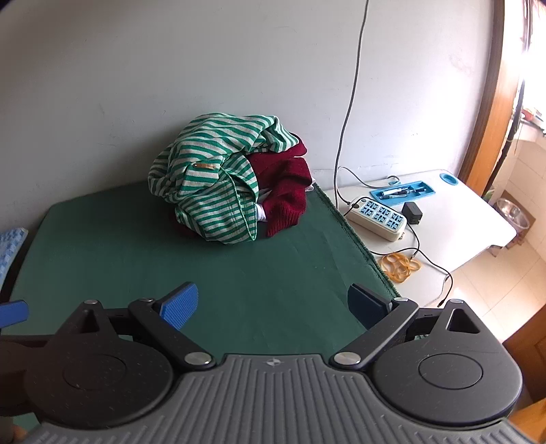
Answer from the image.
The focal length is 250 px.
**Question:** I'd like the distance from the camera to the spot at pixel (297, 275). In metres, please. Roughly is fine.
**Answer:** 0.40 metres

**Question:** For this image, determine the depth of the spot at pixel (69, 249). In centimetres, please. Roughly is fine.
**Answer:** 43 centimetres

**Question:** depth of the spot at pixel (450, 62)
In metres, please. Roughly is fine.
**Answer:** 0.60 metres

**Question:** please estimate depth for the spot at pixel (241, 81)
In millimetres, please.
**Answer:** 540 millimetres

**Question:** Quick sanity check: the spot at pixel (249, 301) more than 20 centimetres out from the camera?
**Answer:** yep

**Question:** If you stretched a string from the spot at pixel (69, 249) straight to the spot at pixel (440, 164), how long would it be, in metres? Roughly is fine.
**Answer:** 1.29 metres

